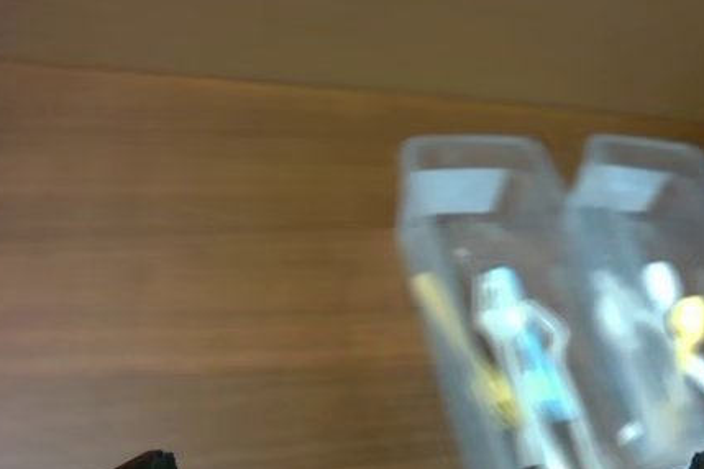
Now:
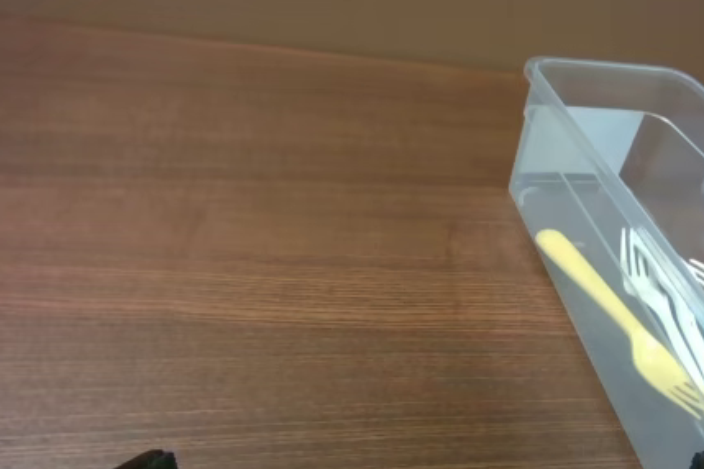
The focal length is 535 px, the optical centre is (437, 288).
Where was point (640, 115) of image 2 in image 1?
[500, 171]
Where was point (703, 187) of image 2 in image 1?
[557, 222]
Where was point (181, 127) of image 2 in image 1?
[119, 181]
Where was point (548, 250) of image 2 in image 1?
[419, 291]
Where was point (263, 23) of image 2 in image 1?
[184, 58]
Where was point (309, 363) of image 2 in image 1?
[237, 400]
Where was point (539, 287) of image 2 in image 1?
[413, 323]
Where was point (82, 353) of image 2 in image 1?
[68, 405]
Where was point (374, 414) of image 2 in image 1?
[285, 437]
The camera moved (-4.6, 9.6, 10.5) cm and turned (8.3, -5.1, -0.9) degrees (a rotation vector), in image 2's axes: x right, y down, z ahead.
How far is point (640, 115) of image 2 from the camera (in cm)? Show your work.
Match in image 1: (500, 171)
Lens distortion: small
Corrected for the turn = (500, 171) rotated by (-8.3, 5.1, 0.9) degrees = (548, 251)
Parallax in y = 251 - 115 = 136 px
Pixels from centre = 251 - 288 = -37 px
Depth = (focal length · move down - pixels from centre · move ahead) / parallax = (535 · 9.6 - (-37) · 10.5) / 136 = (5136 - (-388.5)) / 136 = 5524.5 / 136 = 40.6 cm
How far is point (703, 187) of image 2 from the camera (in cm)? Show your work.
Match in image 1: (557, 222)
Lens distortion: small
Corrected for the turn = (557, 222) rotated by (-8.3, 5.1, 0.9) degrees = (608, 302)
Parallax in y = 302 - 187 = 115 px
Pixels from centre = 302 - 288 = 14 px
Depth = (focal length · move down - pixels from centre · move ahead) / parallax = (535 · 9.6 - 14 · 10.5) / 115 = (5136 - 147) / 115 = 4989 / 115 = 43.4 cm
